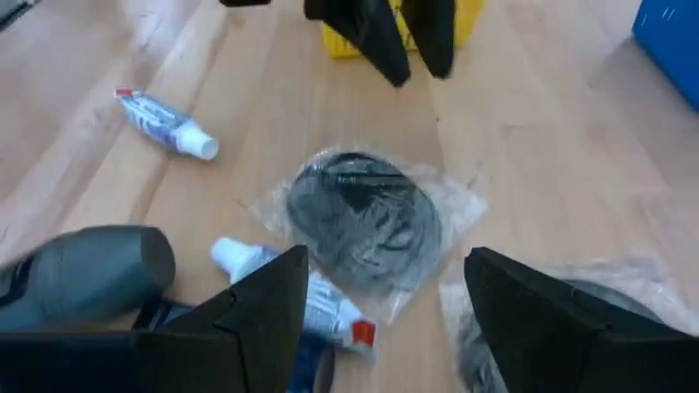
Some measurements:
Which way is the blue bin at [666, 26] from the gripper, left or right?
right

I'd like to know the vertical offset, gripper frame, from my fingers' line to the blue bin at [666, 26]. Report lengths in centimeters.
8.7 cm up

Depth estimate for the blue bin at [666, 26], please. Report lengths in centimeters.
about 28.8 cm

